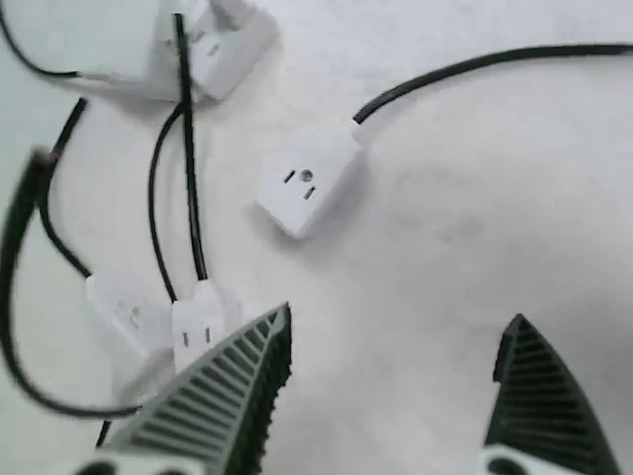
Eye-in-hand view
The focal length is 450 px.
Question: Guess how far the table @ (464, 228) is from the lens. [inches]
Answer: 7.6in

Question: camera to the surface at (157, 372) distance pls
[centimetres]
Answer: 24.1cm

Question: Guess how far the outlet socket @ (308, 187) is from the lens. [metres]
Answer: 0.193m

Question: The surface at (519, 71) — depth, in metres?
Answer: 0.189m

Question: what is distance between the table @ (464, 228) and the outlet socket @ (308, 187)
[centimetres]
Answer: 7.0cm

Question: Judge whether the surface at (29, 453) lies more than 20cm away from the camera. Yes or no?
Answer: yes

